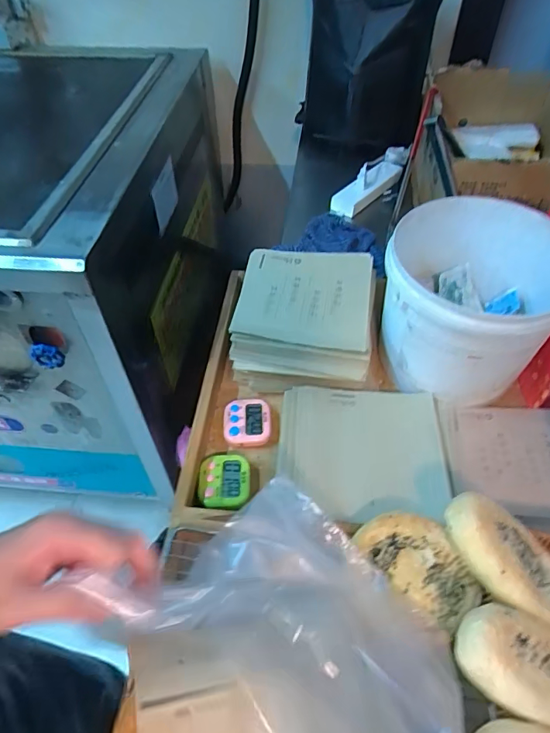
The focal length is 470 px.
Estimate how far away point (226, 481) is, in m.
0.542
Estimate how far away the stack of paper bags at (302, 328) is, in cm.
65.4
